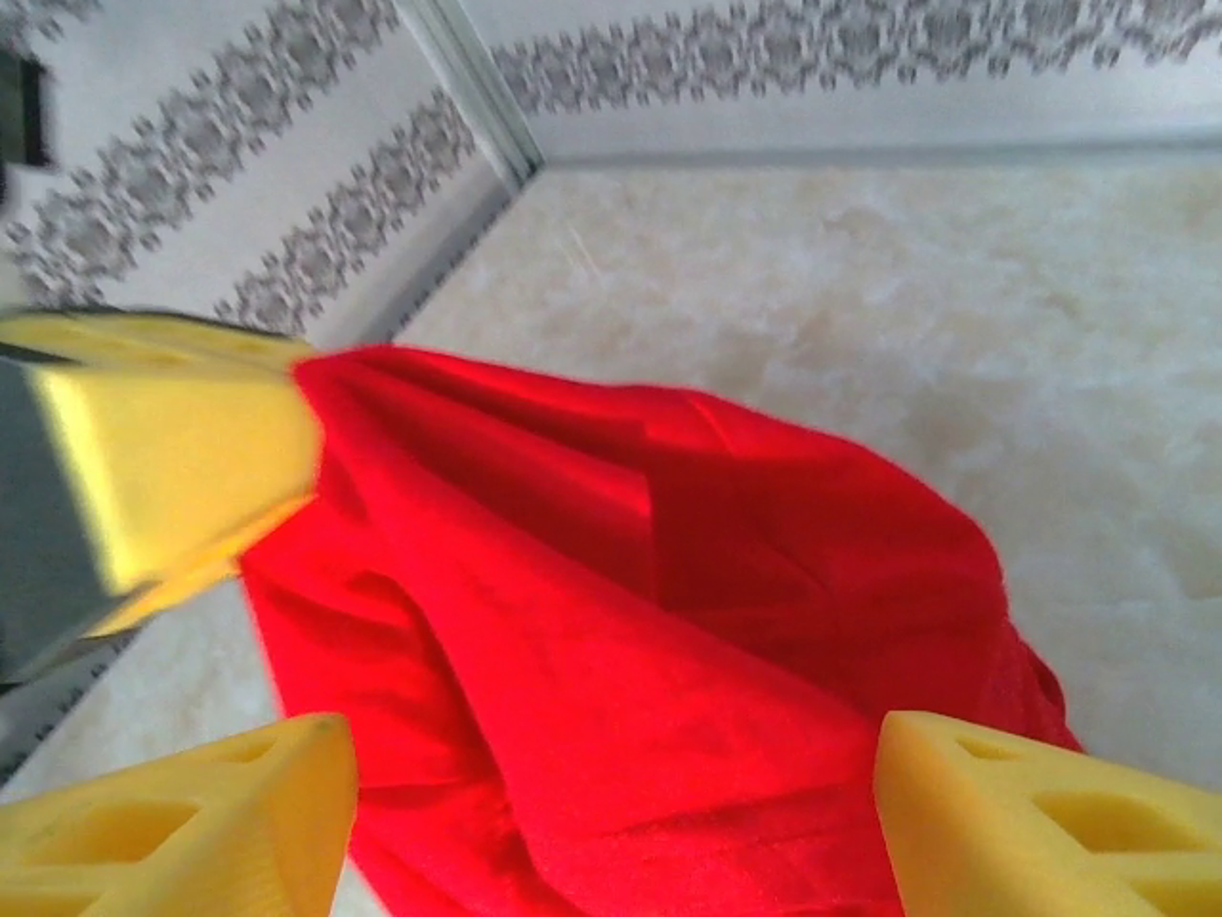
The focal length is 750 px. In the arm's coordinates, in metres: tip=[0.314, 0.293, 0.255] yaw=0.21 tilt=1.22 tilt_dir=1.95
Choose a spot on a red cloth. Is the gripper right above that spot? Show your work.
Red cloth: pixel (613, 625)
Where the gripper would land: (730, 844)
Offset right in the image: about -0.005 m
Offset up in the image: about 0.025 m
Image right, in the arm's axes = (cos(yaw), sin(yaw)) = (cos(0.21), sin(0.21)) = (0.978, 0.208)
Image up, in the arm's axes = (-sin(yaw), cos(yaw)) = (-0.208, 0.978)
Move = offset right * image right + offset up * image up = -0.005 * (0.978, 0.208) + 0.025 * (-0.208, 0.978) = (-0.010, 0.023) m
Target = tip + move = (0.314, 0.293) + (-0.010, 0.023) = (0.304, 0.316) m
Distance to move = sqrt((-0.010)^2 + 0.023^2) = 0.025 m
Lined up (within 0.02 m)? 0.025 >= 0.02, so no
